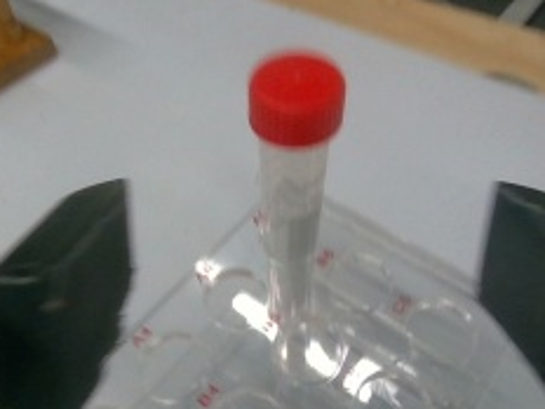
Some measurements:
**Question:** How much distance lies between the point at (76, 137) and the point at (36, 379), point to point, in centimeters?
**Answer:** 23.9 centimeters

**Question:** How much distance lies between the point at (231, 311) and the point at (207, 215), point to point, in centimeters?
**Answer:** 5.3 centimeters

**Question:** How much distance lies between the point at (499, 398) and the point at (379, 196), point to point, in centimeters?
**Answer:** 10.1 centimeters

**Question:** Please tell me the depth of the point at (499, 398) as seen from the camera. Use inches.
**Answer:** 7.5 inches

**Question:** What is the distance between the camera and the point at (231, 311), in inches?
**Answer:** 8.4 inches

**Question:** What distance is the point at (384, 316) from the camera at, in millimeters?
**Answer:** 211 millimeters

